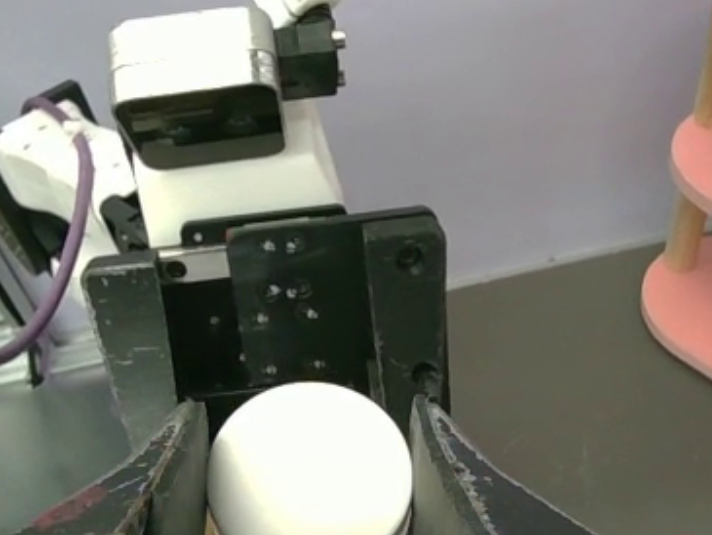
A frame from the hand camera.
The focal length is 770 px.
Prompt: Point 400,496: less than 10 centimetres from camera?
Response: No.

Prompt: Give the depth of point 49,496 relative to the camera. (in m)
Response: 0.701 metres.

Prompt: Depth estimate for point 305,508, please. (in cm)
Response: 13.3 centimetres.

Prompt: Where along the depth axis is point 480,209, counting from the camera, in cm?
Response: 83.2 centimetres.

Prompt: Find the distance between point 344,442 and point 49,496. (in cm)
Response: 65.6 centimetres.

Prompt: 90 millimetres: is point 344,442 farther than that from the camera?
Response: Yes.

